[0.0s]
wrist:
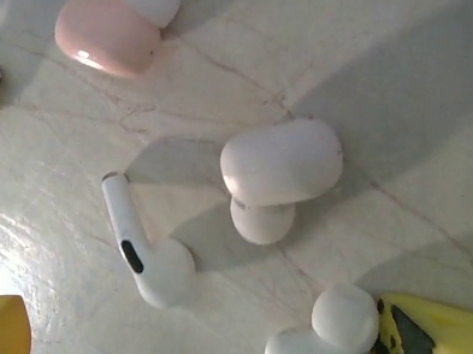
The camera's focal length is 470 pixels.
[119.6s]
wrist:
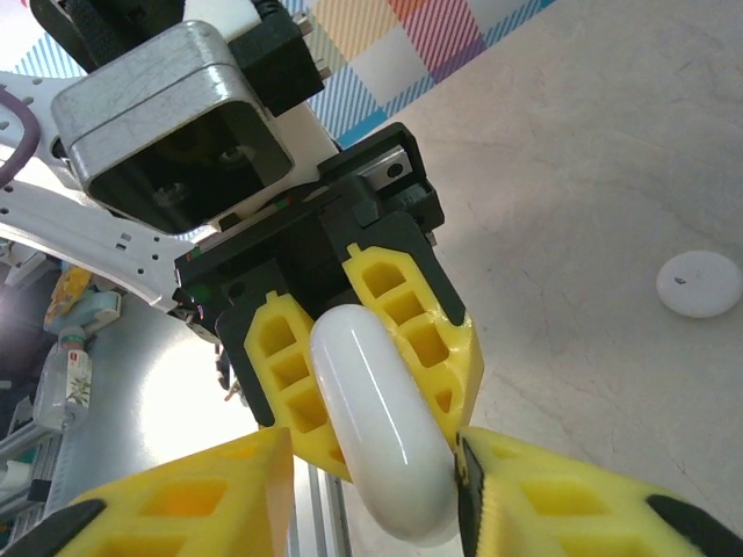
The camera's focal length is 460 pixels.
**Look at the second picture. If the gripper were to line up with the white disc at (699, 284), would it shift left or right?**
right

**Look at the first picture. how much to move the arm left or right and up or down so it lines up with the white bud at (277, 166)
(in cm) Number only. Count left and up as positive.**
[-1.3, +3.3]

